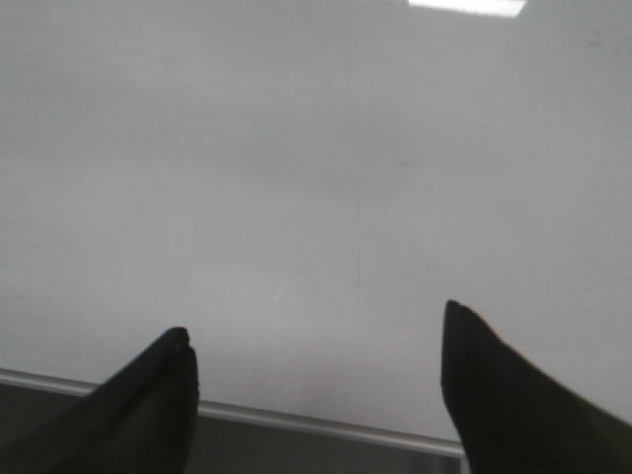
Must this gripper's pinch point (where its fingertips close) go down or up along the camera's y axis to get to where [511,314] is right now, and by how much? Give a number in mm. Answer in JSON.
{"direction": "down", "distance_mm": 34}

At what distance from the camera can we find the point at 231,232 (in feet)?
1.17

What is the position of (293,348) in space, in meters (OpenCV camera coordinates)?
(-0.021, 0.098, 0.390)

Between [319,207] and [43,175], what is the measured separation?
20.4cm

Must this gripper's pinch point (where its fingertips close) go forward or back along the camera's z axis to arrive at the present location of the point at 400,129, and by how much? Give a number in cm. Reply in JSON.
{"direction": "forward", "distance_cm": 19.5}

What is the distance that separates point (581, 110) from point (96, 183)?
0.33m

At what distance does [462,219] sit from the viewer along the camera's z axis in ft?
1.10

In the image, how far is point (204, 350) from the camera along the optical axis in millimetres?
399

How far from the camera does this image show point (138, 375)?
0.292ft

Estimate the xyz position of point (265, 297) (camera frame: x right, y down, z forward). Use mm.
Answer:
(-42, 55, 376)

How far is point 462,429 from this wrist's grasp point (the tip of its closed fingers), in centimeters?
3.5

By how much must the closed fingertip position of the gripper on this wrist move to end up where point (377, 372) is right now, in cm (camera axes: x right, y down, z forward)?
(4.6, 8.6, 27.4)

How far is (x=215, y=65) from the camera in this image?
309 mm

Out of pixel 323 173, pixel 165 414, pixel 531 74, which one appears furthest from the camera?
pixel 323 173

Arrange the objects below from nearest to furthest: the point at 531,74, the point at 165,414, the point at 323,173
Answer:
the point at 165,414 → the point at 531,74 → the point at 323,173

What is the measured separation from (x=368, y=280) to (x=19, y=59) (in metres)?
0.28

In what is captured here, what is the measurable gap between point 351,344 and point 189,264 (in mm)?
141

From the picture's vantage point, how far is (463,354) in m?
0.10

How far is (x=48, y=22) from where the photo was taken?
315mm

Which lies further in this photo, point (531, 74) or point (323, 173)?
point (323, 173)

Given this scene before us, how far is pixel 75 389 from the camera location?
16.36 inches

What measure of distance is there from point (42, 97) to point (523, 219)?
1.112 ft

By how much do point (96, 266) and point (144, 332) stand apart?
2.62 inches

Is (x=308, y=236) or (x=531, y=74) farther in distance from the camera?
(x=308, y=236)

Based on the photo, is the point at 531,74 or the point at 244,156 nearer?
the point at 531,74

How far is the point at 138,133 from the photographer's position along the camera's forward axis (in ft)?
1.10

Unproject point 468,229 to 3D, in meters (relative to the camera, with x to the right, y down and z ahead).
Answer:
(0.104, 0.002, 0.337)
